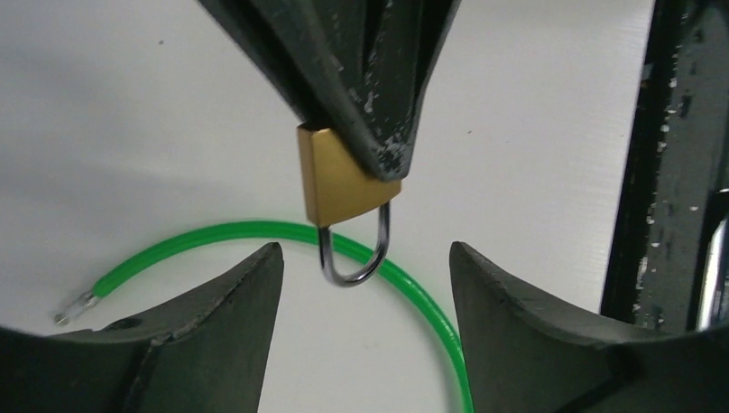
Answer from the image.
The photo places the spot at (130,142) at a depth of 0.264 m.
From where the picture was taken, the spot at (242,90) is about 0.265 m away.
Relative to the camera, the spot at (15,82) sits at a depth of 0.262 m.
